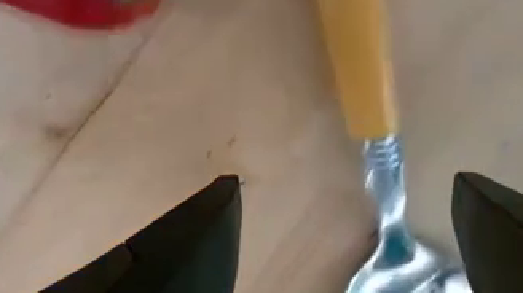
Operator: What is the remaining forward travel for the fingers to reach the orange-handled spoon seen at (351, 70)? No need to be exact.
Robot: 3 centimeters ahead.
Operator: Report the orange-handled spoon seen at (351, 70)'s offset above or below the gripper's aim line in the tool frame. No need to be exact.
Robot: You'd move 2 centimeters up.
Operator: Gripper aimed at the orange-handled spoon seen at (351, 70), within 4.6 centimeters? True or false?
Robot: True.
